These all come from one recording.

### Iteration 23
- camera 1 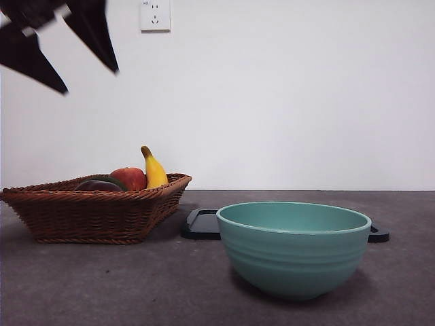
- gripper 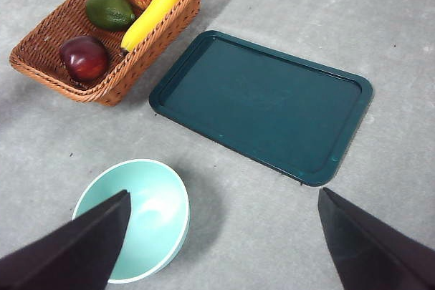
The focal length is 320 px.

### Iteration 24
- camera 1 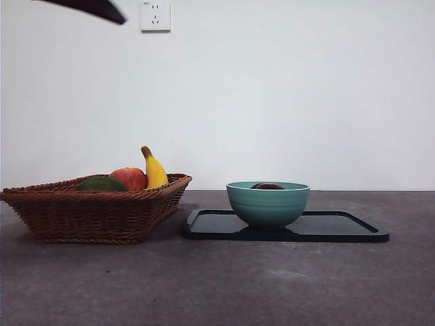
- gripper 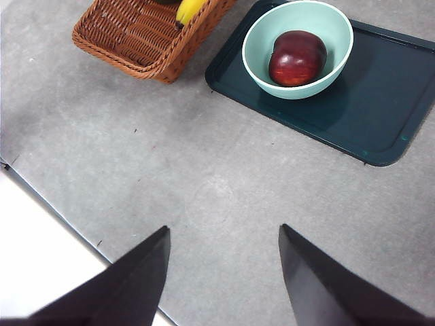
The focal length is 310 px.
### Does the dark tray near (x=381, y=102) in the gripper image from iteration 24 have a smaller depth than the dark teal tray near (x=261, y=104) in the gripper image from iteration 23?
Yes

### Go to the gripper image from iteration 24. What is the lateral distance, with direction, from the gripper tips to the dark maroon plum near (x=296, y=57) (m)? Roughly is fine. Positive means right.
0.08

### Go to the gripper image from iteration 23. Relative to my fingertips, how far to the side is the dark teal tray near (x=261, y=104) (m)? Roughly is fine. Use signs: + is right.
0.05

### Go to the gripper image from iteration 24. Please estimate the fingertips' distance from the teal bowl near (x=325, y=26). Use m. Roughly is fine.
0.32

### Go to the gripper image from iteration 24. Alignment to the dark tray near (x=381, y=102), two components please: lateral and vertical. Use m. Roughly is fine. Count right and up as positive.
(0.18, 0.01)

